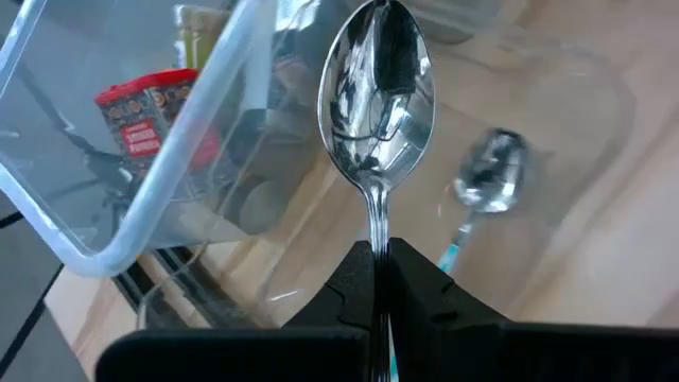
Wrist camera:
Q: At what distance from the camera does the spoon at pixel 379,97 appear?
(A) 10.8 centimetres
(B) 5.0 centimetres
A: (A)
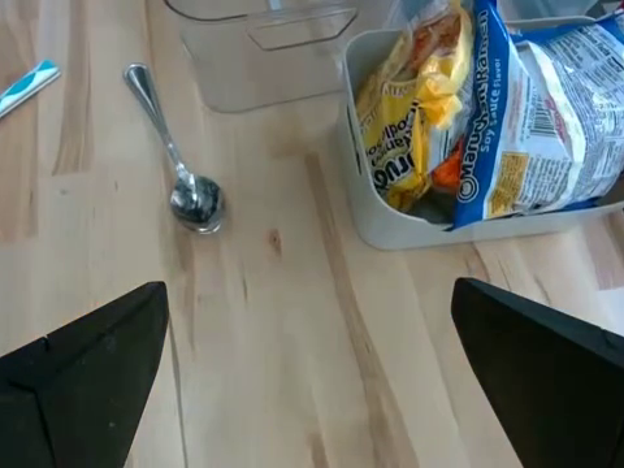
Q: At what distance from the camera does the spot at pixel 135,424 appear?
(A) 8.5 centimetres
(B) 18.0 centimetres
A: (A)
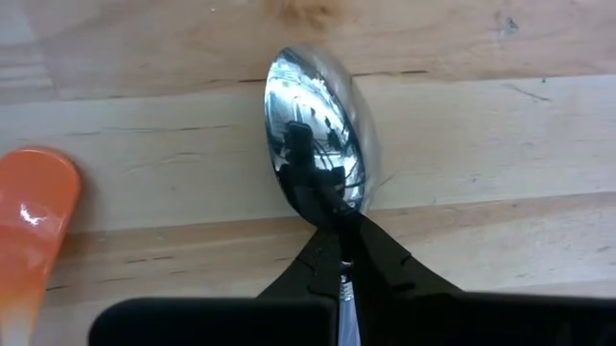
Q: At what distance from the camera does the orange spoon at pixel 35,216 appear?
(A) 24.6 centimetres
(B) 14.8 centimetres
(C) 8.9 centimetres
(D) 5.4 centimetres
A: (C)
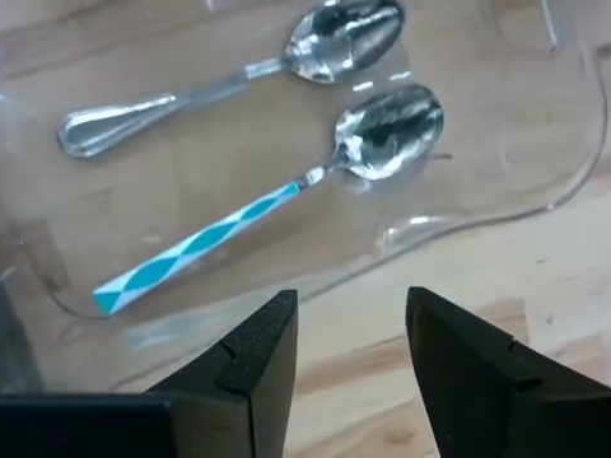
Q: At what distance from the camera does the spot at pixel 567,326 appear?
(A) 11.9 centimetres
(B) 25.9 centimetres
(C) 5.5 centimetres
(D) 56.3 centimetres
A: (B)
